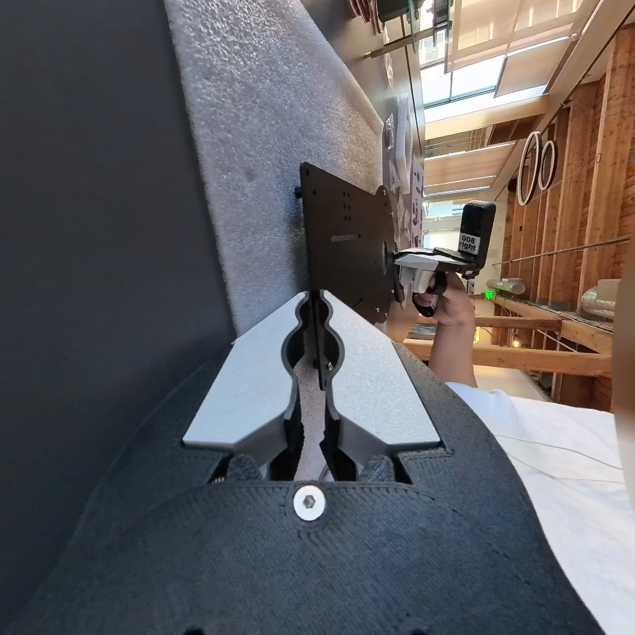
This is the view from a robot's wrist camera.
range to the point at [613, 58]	3.62 m.
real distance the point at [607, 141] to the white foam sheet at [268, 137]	5.97 m.
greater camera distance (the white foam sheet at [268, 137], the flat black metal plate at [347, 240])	The flat black metal plate.
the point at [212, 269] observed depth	0.10 m.
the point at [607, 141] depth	3.75 m.
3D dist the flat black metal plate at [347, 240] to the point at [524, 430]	0.29 m.
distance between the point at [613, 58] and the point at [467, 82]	1.93 m.
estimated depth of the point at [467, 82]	4.84 m.
